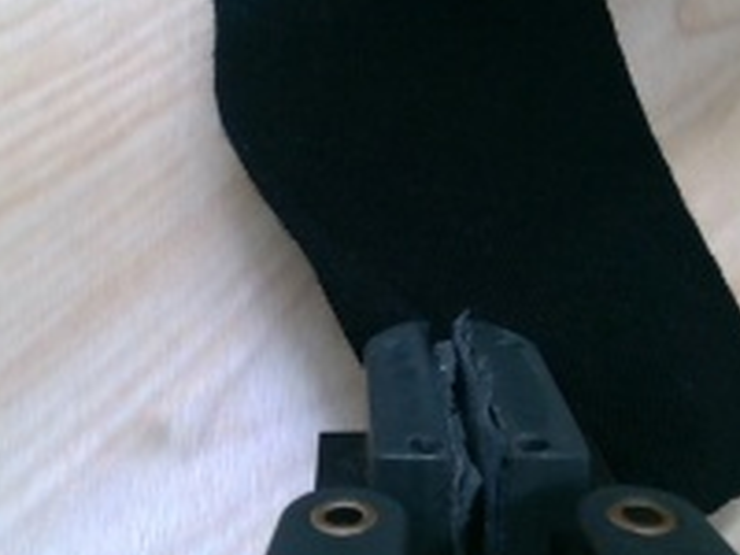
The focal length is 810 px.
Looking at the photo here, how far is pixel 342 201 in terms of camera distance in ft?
0.399

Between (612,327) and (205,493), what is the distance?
6.5 centimetres

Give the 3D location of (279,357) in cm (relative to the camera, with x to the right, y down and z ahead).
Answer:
(-1.5, 1.3, 13.3)

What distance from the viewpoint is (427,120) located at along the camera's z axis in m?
0.130

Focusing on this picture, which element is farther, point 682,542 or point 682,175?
point 682,175

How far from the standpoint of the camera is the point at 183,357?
0.132 m

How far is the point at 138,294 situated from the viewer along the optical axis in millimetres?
137

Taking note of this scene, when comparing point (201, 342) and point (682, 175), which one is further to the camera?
point (682, 175)

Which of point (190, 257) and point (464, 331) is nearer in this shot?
point (464, 331)

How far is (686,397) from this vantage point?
104mm

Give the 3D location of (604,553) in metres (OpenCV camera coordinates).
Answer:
(0.019, 0.022, 0.064)

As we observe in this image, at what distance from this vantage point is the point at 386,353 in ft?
0.314

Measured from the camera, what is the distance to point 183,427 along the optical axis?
0.126 m

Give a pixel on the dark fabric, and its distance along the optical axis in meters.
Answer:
(460, 138), 0.128 meters

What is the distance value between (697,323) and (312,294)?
0.201 ft

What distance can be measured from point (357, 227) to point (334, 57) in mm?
33

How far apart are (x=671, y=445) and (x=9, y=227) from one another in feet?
0.372

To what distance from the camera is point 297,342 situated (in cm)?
13.4
